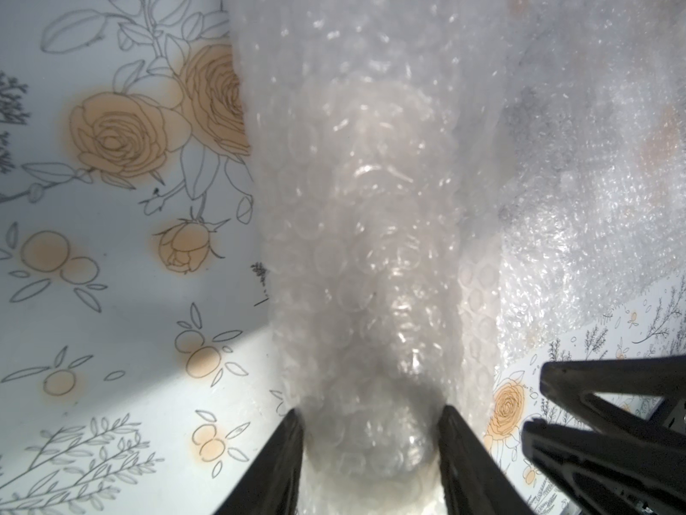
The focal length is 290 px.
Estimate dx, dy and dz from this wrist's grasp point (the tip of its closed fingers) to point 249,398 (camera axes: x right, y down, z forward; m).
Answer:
(-0.049, 0.008, 0.036)

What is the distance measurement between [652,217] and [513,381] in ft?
0.698

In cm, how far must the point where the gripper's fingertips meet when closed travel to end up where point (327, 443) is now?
1.7

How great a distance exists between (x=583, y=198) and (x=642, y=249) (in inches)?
4.49

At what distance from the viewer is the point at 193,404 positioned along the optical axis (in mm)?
123

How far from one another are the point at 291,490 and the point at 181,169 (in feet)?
0.350

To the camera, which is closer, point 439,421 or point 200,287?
point 439,421

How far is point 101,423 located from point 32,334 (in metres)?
0.037

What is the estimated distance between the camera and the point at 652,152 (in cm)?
23.5

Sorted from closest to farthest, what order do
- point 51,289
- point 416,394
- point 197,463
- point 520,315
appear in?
point 416,394 < point 51,289 < point 197,463 < point 520,315

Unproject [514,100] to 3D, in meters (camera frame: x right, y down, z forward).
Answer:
(0.106, -0.090, 0.168)

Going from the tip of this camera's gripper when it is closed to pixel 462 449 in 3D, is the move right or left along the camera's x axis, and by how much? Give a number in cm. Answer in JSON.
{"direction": "right", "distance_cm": 2.3}

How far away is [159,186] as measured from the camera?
0.111 m

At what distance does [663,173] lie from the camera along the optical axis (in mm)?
248

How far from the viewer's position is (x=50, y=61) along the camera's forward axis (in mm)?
98

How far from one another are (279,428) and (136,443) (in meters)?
0.071

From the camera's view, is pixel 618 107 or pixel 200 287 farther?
pixel 618 107

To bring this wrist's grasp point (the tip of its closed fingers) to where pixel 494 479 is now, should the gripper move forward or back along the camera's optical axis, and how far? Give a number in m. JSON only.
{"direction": "back", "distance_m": 0.032}

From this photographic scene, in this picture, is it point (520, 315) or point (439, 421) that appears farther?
point (520, 315)

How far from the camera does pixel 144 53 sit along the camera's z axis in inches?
4.15

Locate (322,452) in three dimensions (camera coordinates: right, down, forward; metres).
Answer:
(-0.005, 0.053, 0.085)

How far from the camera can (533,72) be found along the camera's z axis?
172mm

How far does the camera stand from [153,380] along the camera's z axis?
0.117 m

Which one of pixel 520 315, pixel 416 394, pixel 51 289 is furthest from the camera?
pixel 520 315

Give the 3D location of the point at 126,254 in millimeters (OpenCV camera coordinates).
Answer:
(-77, -1, 110)

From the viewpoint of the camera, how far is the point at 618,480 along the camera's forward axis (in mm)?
97

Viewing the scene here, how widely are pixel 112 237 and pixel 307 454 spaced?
95mm
